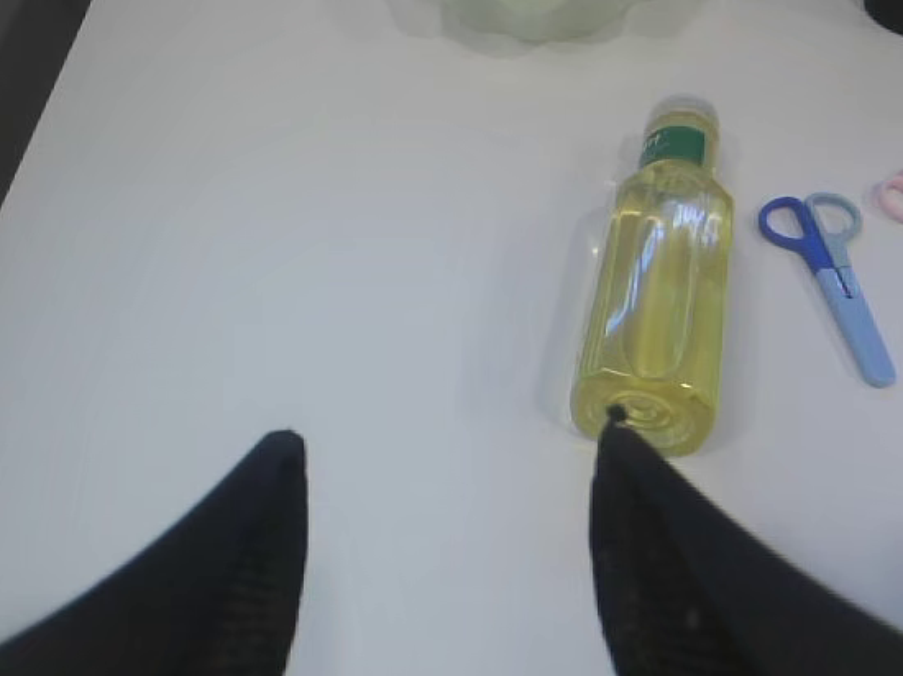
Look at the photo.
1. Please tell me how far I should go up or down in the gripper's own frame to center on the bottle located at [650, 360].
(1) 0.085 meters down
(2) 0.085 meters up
1
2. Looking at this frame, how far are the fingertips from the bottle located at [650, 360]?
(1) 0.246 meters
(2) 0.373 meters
1
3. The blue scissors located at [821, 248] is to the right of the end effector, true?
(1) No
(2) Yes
2
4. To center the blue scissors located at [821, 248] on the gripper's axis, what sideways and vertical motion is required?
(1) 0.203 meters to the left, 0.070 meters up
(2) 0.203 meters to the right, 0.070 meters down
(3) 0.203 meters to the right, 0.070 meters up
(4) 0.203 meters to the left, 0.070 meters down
2
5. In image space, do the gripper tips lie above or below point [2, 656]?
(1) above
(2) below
1
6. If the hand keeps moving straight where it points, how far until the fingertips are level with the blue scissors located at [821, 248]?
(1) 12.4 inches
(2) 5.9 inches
1
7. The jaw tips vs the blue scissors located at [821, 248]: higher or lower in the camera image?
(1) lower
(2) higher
1
